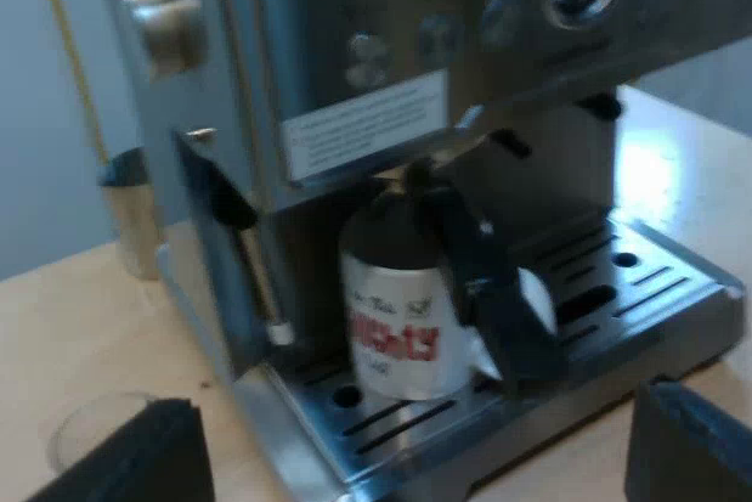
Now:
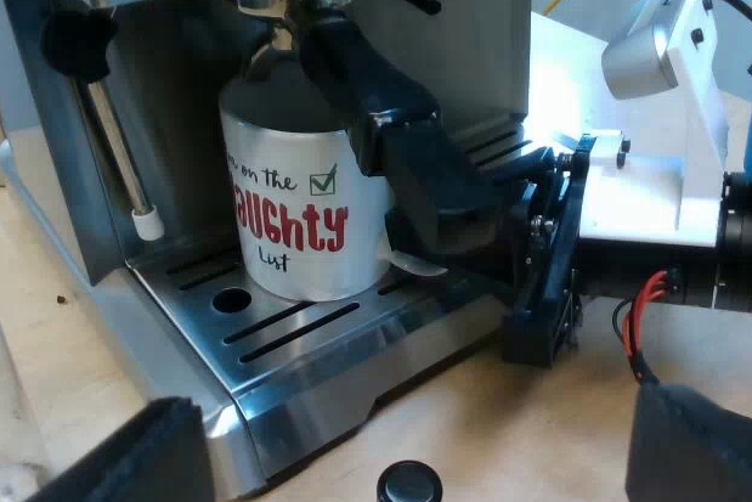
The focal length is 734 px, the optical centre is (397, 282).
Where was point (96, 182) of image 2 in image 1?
[241, 299]
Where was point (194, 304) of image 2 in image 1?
[316, 399]
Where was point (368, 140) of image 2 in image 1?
[464, 300]
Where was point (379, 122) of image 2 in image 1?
[472, 292]
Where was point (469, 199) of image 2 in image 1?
[540, 364]
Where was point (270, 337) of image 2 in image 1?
[379, 431]
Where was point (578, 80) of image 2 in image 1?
[665, 164]
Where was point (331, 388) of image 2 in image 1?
[431, 478]
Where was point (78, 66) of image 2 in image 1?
[234, 220]
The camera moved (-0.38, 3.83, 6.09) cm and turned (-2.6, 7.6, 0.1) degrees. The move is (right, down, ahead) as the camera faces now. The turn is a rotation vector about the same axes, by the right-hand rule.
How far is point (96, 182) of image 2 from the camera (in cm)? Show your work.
Match in image 1: (241, 299)
Lens distortion: small
With the camera's turn undone = (241, 299) rotated by (2.6, -7.6, -0.1) degrees = (136, 266)
Disparity in y = 266 - 182 = 84 px
Pixels from centre = 266 - 282 = -16 px
Depth = (focal length * move down - pixels from centre * move ahead) / disparity = (734 * 3.83 - (-16) * 6.09) / 84 = (2811.22 - (-97.44)) / 84 = 2908.66 / 84 = 34.6 cm
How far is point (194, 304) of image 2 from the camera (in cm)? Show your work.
Match in image 1: (316, 399)
Lens distortion: small
With the camera's turn undone = (316, 399) rotated by (2.6, -7.6, -0.1) degrees = (216, 368)
Disparity in y = 368 - 304 = 64 px
Pixels from centre = 368 - 282 = 86 px
Depth = (focal length * move down - pixels from centre * move ahead) / disparity = (734 * 3.83 - 86 * 6.09) / 64 = (2811.22 - 523.74) / 64 = 2287.48 / 64 = 35.7 cm
